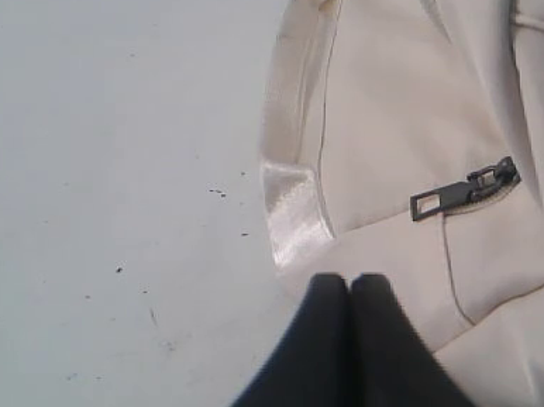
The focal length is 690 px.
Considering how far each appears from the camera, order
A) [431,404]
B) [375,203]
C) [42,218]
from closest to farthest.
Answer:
[431,404]
[375,203]
[42,218]

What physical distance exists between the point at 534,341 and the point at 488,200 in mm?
50

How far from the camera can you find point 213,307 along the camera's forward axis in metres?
0.270

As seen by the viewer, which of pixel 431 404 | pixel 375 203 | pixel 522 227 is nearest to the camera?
pixel 431 404

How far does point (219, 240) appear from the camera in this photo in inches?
11.47

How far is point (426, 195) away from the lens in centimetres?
22.3

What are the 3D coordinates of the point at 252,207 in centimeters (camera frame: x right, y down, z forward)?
(-0.8, 0.2, 30.1)

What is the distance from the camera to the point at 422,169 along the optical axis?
0.759 ft

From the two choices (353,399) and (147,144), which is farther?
(147,144)

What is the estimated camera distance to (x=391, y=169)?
240 mm

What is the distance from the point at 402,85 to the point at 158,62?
0.168 m

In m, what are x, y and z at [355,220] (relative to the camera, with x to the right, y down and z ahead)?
(0.029, 0.006, 0.239)

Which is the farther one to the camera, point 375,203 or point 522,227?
point 375,203

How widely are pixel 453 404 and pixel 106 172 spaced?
0.270 metres

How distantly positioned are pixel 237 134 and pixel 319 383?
0.844 feet

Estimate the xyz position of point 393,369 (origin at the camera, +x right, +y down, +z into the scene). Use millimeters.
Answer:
(15, 20, 86)

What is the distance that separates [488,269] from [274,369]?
0.118 metres

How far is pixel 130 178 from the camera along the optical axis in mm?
323

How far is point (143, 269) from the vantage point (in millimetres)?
287

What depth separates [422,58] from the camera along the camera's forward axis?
259 mm

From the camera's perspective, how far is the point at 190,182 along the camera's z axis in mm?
316

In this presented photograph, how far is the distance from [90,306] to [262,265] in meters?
0.066
